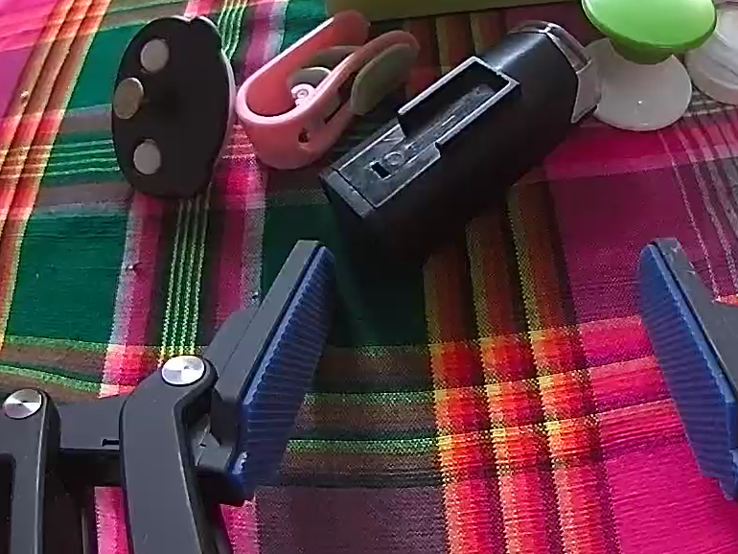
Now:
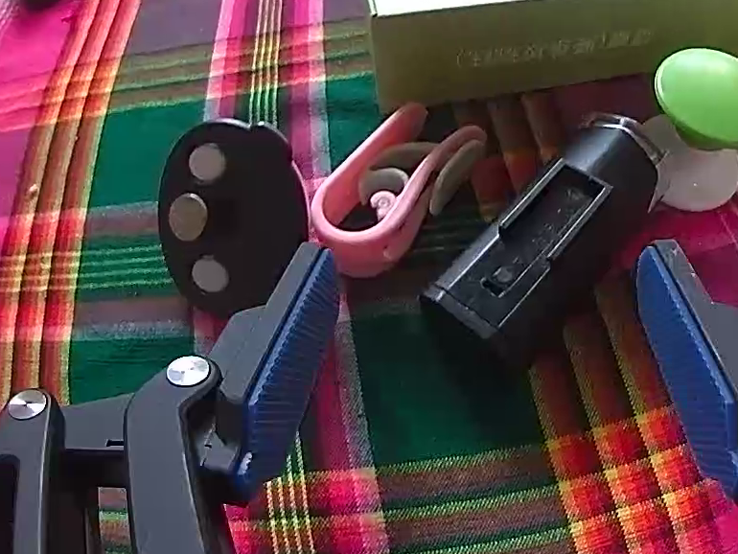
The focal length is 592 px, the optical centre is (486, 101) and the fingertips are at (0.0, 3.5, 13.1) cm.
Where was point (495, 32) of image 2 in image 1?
out of view
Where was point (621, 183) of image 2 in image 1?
[534, 83]
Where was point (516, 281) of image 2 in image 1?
[404, 165]
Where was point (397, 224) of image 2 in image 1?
[309, 112]
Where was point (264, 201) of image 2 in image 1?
[200, 92]
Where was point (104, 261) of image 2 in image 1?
[70, 152]
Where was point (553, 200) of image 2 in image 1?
[460, 95]
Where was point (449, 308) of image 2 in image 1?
[336, 187]
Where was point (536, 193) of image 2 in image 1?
[439, 85]
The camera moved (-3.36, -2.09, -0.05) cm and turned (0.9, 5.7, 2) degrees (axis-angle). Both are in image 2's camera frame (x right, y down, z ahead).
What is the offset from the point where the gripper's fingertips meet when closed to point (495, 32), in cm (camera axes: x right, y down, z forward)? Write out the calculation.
In image 1: out of view, so can't triangulate
Estimated depth: about 15.8 cm
Right of the camera = (x - centre x) * depth / focal length = (495 - 486) * 15.8 / 592 = 0.2 cm
Down from the camera = (y - centre y) * depth / focal length = (32 - 101) * 15.8 / 592 = -1.8 cm
From the fingertips = (right, down, depth) - fingertips = (0.2, -1.8, 15.8) - (0.0, 3.5, 13.1) = (0.2, -5.3, 2.7) cm
Between the fingers? no
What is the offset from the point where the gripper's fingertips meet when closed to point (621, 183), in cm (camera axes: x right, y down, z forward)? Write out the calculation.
In image 1: (534, 83)
Lens distortion: small
Without the rotation = (534, 83) rotated by (-0.9, -5.7, -2) degrees = (475, 92)
Parallax in x = 475 - 621 = -146 px
Pixels from centre = 475 - 486 = -11 px
Depth = (focal length * move right - pixels from centre * move ahead) / parallax = (592 * (-3.36) - (-11) * (-0.05)) / (-146) = (-1989.12 - 0.55) / (-146) = -1989.67 / (-146) = 13.6 cm
Right of the camera = (x - centre x) * depth / focal length = (621 - 486) * 13.6 / 592 = 3.1 cm
Down from the camera = (y - centre y) * depth / focal length = (183 - 101) * 13.6 / 592 = 1.9 cm
From the fingertips = (right, down, depth) - fingertips = (3.1, 1.9, 13.6) - (0.0, 3.5, 13.1) = (3.1, -1.6, 0.5) cm
Between the fingers? maybe
